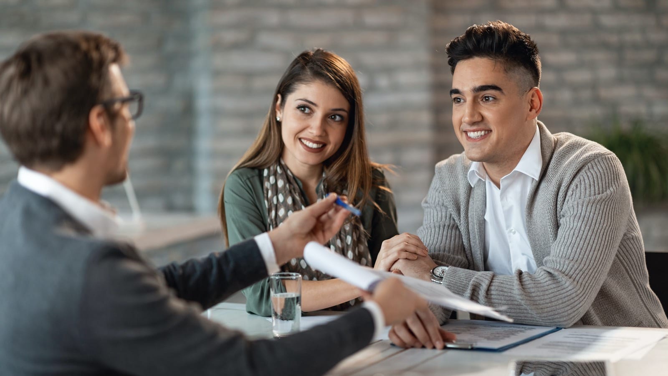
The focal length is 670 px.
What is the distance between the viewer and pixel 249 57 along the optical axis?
468 centimetres

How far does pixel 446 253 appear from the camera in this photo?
1.91m

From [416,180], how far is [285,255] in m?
3.54

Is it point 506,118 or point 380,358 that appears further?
point 506,118

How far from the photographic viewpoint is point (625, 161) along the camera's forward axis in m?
4.52

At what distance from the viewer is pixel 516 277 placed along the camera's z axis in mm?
1588

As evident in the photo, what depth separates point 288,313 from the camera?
147 cm

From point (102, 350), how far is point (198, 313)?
5.7 inches

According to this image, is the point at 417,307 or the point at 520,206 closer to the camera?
the point at 417,307

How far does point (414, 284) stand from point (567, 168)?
0.70 metres

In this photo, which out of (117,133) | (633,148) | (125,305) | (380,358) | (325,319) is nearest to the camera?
(125,305)

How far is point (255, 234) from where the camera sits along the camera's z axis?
1.98 m

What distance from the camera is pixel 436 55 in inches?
208

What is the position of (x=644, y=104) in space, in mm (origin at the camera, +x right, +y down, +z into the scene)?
(2473, -667, 5367)

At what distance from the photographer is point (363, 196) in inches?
83.7

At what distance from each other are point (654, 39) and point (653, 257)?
4.03 m

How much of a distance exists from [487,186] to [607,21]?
3.98 metres

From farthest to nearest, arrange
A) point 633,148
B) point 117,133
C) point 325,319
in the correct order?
point 633,148 → point 325,319 → point 117,133

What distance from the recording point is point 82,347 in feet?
2.83

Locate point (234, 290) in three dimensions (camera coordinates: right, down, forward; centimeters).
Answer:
(-19, 20, 132)

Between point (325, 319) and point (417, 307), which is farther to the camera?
point (325, 319)

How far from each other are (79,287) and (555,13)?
5071 mm

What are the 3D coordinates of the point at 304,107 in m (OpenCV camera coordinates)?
(-0.09, -0.25, 2.11)
